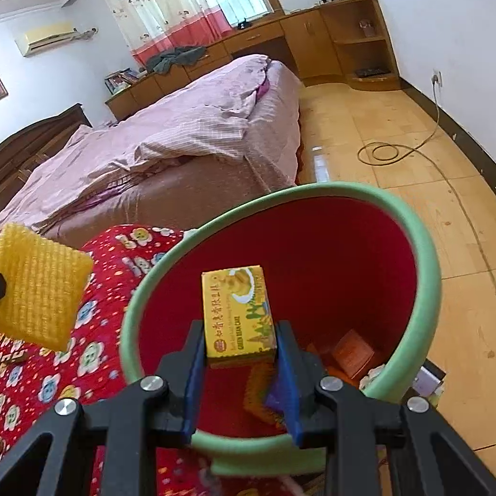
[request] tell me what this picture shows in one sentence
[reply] a gripper holds a small yellow box over a round bin with a red inside and a green rim, in a bedroom with a pink-covered bed and wooden cabinets.
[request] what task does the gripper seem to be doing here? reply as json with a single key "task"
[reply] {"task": "moving a small box into or out of a round bin"}
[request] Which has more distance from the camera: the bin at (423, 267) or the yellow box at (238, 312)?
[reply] bin
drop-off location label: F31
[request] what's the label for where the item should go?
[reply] it's F31
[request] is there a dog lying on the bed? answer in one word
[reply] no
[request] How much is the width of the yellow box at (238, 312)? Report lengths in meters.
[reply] 0.026
